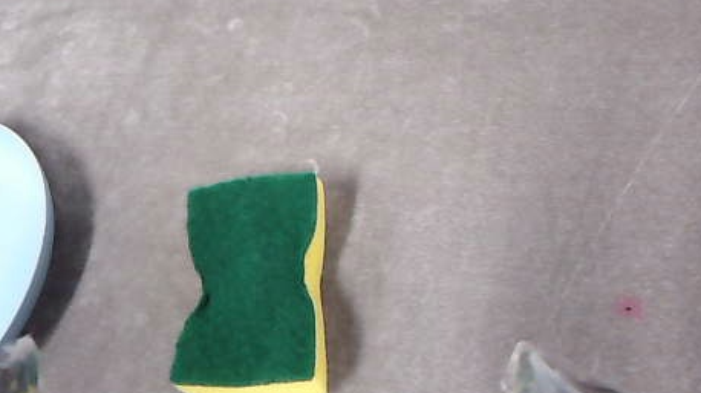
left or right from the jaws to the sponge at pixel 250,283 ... left
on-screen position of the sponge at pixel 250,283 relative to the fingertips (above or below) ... above
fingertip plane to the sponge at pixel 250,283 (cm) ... 16
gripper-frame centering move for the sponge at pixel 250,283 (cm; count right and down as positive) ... [-1, 6]
